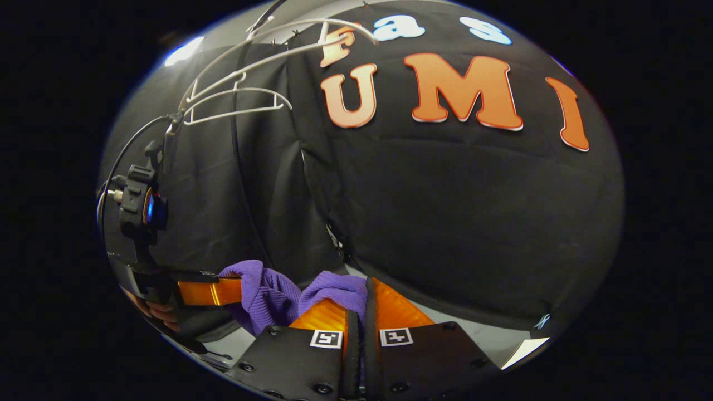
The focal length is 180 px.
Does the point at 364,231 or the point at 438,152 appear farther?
the point at 364,231

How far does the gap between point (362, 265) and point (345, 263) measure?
18.5cm

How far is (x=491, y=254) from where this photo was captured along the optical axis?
1.602 feet

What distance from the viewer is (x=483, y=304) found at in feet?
1.75

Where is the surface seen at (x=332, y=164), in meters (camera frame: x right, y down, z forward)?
(-0.131, -0.232, 0.886)

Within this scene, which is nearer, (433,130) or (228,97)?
(433,130)

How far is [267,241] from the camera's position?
89.4 cm

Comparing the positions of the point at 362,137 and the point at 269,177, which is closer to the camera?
the point at 362,137

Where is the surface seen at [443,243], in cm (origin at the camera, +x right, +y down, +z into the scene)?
(32.4, 16.8, 61.5)

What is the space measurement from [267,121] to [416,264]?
1.12m

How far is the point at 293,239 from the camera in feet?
3.16

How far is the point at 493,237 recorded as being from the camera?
474 millimetres

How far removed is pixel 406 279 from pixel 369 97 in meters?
0.94

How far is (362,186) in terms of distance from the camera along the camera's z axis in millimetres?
789

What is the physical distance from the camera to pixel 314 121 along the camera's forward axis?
0.85m

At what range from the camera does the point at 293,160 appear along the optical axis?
0.93 m

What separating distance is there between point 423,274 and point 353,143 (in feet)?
2.39
